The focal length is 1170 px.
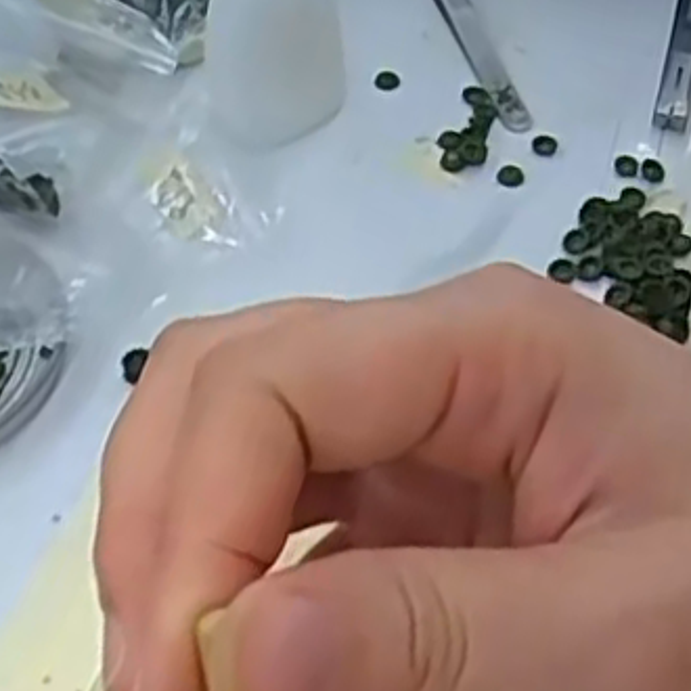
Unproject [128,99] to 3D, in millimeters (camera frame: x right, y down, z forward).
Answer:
(-70, -80, 383)

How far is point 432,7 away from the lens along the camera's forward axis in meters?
0.408

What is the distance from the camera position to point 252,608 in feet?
0.464

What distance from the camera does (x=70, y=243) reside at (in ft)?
1.125

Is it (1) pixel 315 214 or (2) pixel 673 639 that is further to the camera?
(1) pixel 315 214

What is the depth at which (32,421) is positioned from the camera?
0.312 m

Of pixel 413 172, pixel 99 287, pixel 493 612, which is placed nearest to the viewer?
pixel 493 612

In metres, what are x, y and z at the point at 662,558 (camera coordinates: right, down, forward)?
(0.042, 0.028, 0.159)

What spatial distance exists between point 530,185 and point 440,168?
2.9 cm

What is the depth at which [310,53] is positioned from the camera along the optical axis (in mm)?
366

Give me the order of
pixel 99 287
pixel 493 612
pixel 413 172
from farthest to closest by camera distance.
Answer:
pixel 413 172 → pixel 99 287 → pixel 493 612

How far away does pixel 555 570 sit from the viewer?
156mm

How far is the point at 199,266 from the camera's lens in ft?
1.099

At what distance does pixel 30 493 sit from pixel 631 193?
19.1 centimetres

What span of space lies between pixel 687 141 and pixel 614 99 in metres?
0.028

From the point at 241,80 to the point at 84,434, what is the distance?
11.9 centimetres

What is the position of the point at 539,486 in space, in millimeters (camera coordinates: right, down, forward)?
(27, 19, 167)

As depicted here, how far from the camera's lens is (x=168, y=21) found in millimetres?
392

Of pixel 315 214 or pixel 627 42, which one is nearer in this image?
pixel 315 214

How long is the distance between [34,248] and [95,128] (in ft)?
0.138

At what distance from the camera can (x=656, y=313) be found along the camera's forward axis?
1.057 ft

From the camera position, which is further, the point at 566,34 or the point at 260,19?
the point at 566,34

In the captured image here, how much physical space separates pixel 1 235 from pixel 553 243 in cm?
15.9
